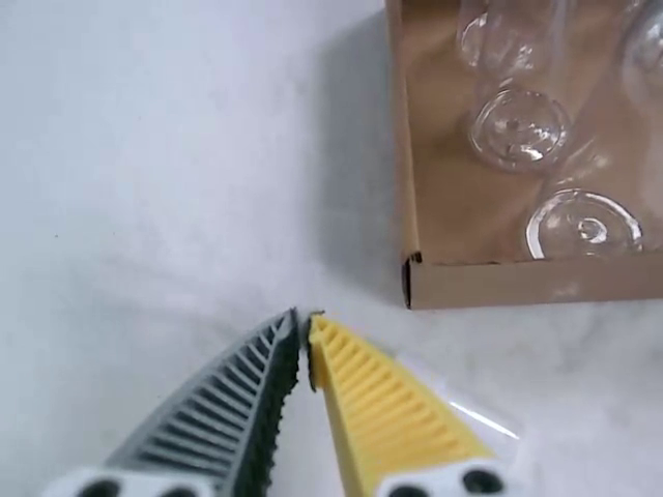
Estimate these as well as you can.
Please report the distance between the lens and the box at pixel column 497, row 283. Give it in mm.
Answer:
136
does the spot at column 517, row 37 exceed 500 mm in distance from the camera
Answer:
No
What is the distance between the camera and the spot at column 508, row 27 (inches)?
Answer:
8.0
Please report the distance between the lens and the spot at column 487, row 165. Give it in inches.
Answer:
7.2
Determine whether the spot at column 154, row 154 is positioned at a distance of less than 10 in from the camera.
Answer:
Yes
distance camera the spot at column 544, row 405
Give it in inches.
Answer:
5.8
